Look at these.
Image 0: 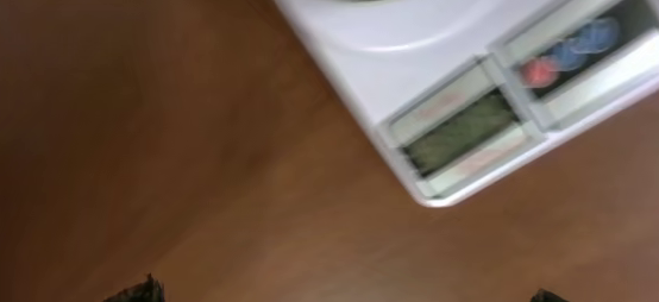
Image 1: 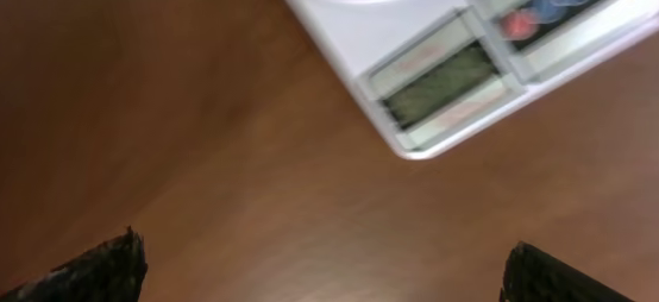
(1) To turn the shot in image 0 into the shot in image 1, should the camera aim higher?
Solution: no
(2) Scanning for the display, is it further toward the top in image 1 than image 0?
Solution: yes
